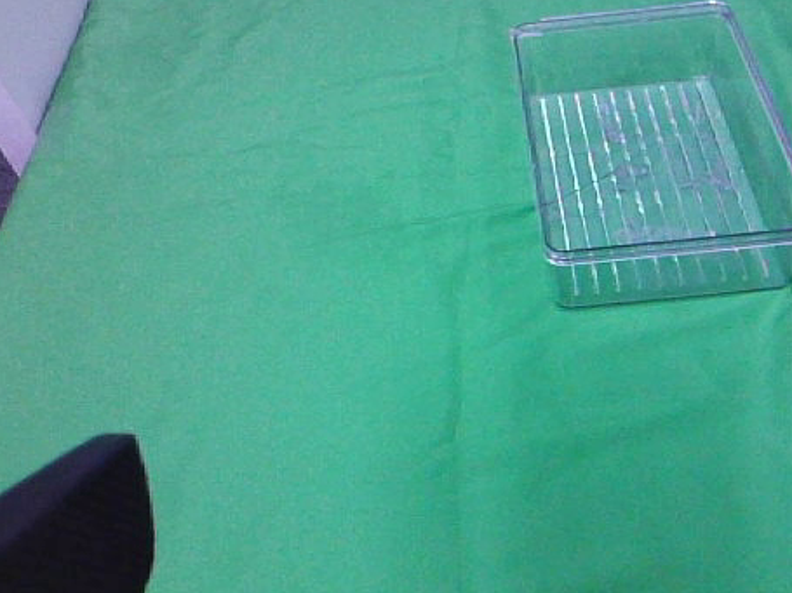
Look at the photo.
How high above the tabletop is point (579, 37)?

0.035m

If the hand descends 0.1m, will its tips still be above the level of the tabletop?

yes

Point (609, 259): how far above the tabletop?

0.046m

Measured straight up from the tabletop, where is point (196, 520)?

0.000m

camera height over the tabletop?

0.360m

